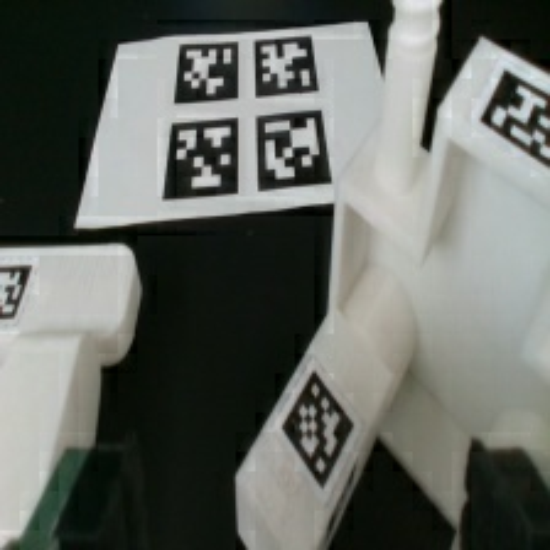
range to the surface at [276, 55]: 0.315 m
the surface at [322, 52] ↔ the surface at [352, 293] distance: 0.176 m
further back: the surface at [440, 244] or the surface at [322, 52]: the surface at [322, 52]
